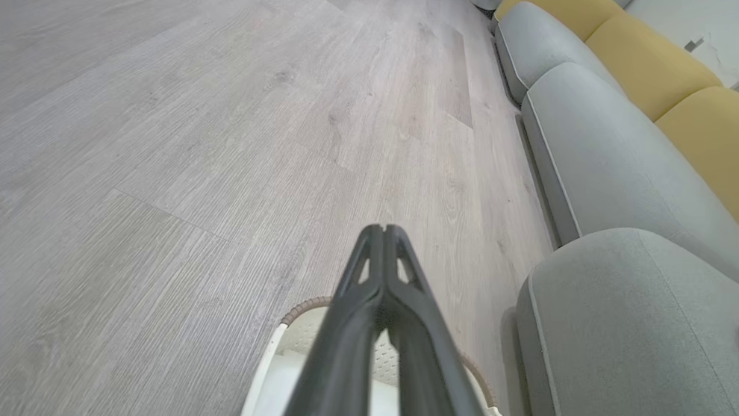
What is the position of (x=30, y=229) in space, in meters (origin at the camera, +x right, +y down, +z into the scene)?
(-0.431, 0.027, 0.475)

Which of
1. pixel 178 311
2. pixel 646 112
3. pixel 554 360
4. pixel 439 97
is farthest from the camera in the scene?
pixel 646 112

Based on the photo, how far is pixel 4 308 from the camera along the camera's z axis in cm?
41.5

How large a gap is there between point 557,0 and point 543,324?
8.505 feet

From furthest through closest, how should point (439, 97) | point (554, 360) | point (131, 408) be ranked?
1. point (439, 97)
2. point (554, 360)
3. point (131, 408)

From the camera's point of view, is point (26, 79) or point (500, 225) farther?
point (500, 225)

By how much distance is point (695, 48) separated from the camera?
1.95 meters

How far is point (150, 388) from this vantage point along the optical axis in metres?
0.43

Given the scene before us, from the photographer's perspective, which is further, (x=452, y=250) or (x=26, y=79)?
(x=452, y=250)

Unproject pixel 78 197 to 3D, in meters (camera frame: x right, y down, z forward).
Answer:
(-0.409, -0.015, 0.527)

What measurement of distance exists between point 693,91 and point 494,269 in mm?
1540

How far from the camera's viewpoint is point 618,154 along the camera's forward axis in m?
1.02

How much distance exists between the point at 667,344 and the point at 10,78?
1.05 meters

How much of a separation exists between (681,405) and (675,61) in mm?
1965

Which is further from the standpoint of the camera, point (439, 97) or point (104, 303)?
point (439, 97)

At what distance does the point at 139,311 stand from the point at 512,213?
97.0cm

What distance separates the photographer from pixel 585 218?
0.99 meters

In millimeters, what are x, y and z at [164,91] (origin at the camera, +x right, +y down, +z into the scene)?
(-401, -229, 724)

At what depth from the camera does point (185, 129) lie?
0.69 metres

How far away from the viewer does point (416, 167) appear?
39.36 inches

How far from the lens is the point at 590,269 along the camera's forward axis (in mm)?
609

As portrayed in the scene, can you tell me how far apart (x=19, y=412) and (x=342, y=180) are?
1.948 ft

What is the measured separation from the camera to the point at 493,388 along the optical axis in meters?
0.66
